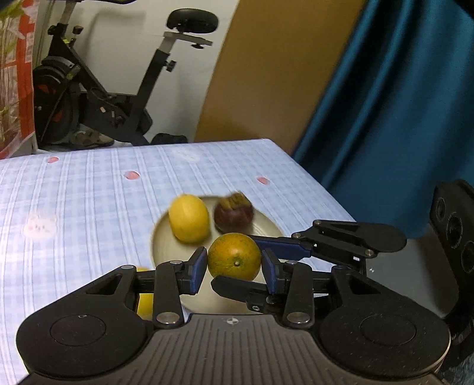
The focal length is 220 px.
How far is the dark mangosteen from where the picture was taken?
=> Depth: 0.294m.
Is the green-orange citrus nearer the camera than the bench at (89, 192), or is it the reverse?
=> The green-orange citrus is in front.
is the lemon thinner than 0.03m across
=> Nope.
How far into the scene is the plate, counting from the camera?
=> Close to 0.260m.
